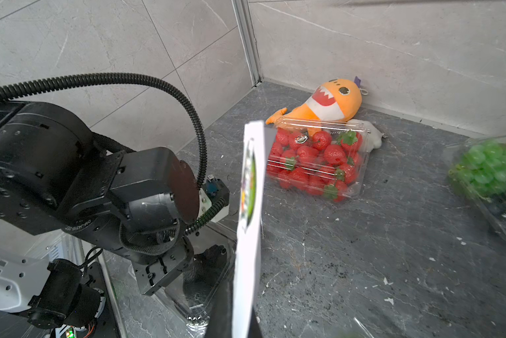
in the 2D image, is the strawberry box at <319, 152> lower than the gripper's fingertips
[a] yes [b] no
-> b
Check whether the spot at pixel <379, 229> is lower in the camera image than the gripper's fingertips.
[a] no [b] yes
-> a
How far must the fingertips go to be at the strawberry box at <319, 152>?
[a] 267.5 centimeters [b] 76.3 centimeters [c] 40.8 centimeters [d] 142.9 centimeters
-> c
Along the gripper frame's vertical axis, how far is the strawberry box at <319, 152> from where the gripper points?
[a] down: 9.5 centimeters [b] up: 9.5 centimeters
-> a
